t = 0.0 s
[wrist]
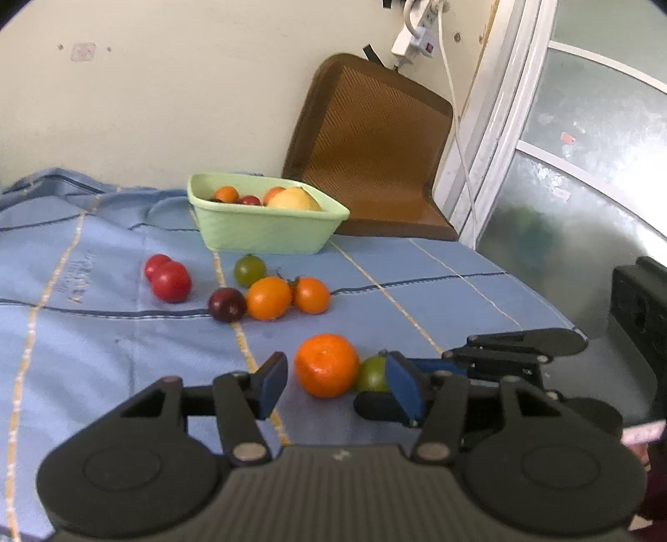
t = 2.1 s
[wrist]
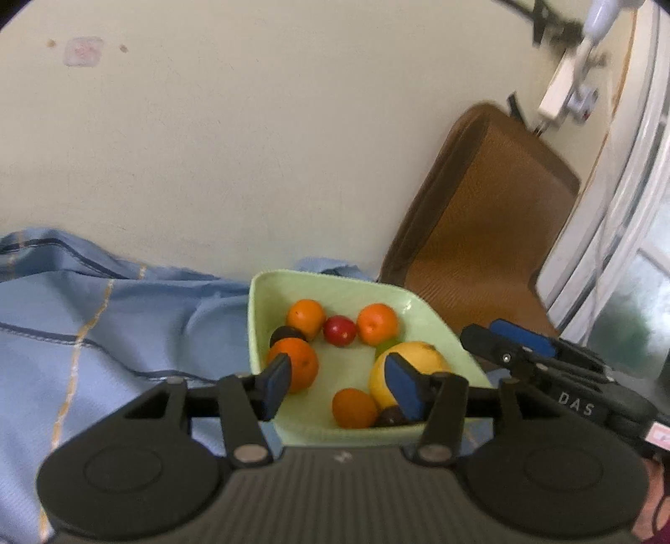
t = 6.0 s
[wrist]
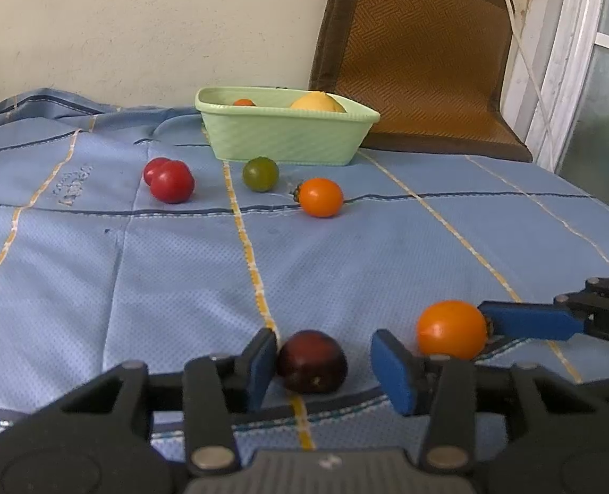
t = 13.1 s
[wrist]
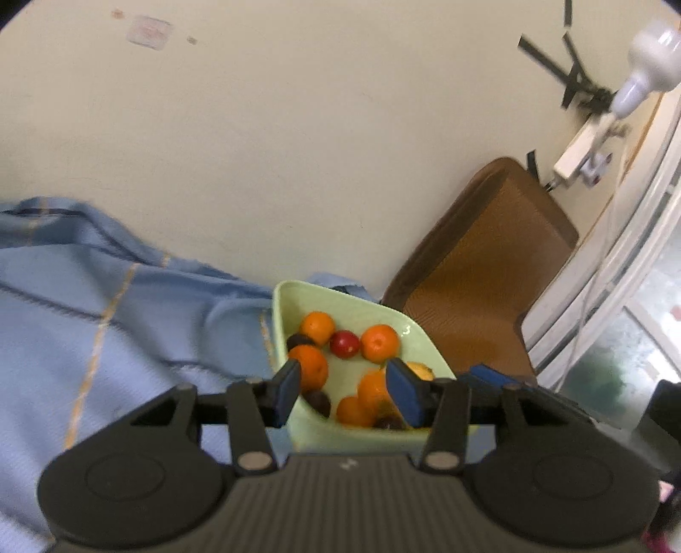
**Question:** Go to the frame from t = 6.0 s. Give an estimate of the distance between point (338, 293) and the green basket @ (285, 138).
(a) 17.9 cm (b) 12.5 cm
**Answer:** a

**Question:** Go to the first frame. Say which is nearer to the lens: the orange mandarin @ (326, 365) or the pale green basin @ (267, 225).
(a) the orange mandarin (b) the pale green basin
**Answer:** a

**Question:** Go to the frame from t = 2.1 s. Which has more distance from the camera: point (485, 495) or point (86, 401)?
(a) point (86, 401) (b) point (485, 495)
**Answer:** a

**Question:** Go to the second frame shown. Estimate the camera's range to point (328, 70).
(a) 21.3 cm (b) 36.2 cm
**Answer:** a

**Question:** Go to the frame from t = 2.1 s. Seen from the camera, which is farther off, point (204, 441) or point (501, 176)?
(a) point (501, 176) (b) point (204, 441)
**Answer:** a

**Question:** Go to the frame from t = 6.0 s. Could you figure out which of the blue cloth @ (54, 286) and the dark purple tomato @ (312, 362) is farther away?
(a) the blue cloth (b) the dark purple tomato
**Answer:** a

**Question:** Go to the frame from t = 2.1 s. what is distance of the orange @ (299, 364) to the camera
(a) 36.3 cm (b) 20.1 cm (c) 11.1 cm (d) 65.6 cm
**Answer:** b

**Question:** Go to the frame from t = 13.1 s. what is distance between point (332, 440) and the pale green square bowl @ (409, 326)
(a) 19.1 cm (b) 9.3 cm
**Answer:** a

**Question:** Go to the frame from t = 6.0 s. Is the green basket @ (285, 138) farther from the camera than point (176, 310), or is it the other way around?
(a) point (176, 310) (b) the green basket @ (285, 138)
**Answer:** b

